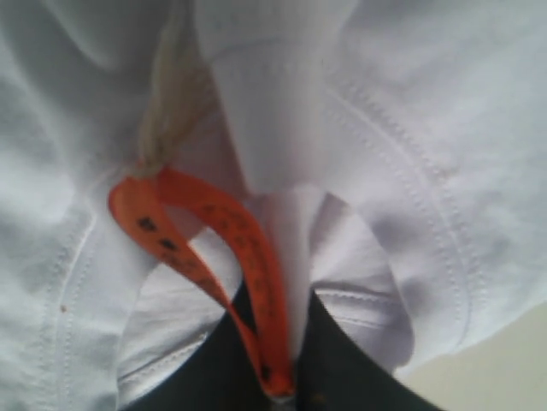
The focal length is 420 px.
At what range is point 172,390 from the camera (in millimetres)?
65

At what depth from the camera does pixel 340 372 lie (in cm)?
7.1

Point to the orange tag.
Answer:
[205,235]

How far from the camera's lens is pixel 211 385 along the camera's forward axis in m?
0.067

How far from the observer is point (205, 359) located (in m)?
0.076

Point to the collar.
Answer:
(410,180)

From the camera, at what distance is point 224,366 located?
0.073 m

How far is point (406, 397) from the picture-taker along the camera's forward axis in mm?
64

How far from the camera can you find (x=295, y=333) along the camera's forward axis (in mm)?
85
